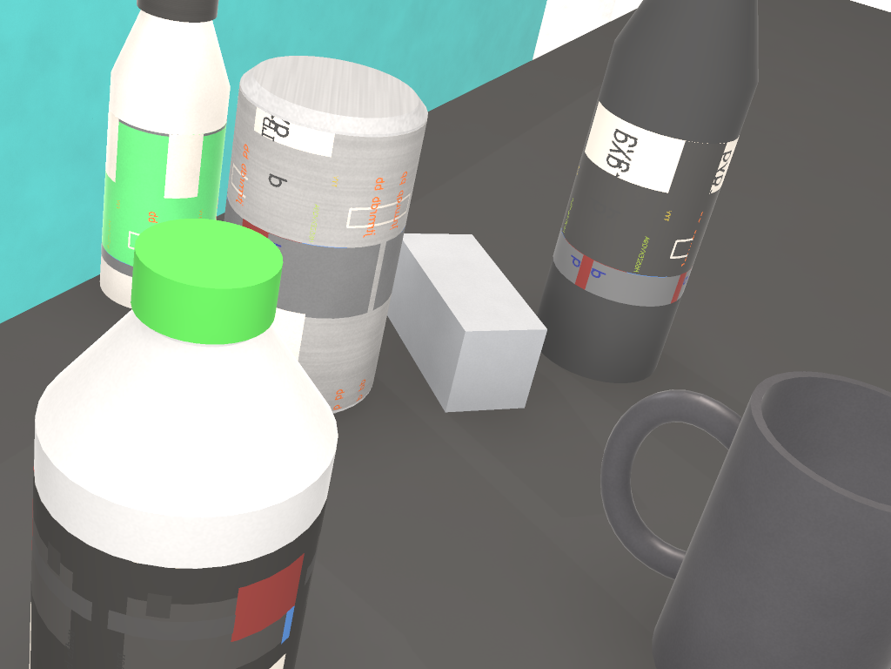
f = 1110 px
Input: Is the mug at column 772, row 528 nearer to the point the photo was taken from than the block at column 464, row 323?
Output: yes
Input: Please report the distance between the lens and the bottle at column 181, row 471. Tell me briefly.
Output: The bottle at column 181, row 471 sits about 22.3 cm away.
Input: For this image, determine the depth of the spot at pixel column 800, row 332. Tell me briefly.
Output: Estimated at 57.6 cm.
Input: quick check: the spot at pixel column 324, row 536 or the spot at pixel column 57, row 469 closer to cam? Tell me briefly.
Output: It looks like the spot at pixel column 57, row 469 is nearer.
